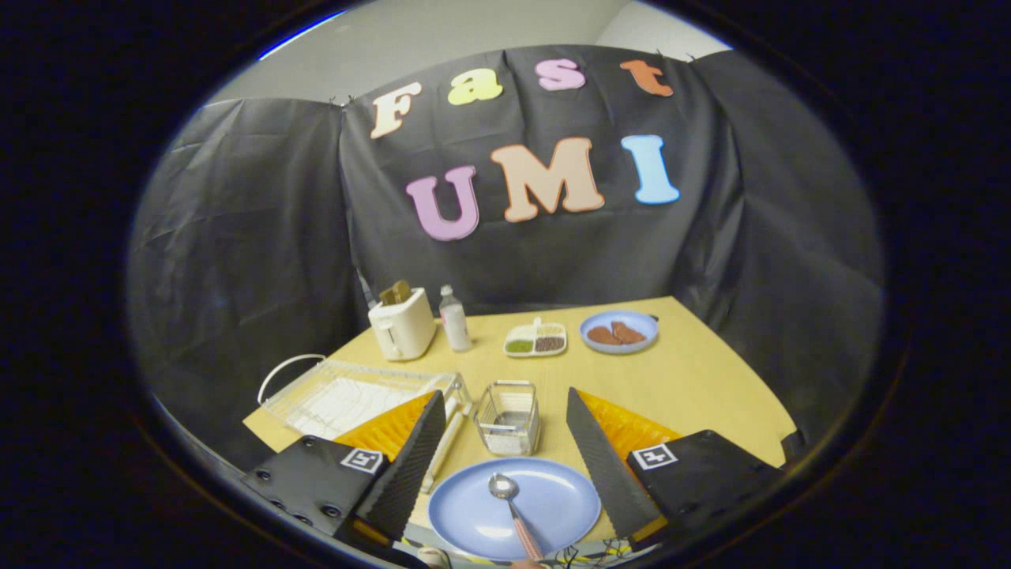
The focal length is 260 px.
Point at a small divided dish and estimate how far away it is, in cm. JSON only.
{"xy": [539, 338], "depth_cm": 64.8}
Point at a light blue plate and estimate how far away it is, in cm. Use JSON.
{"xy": [637, 321], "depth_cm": 63.3}
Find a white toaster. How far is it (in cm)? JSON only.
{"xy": [401, 321], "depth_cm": 63.9}
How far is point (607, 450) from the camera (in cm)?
7.4
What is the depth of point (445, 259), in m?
1.028
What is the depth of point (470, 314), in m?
1.073
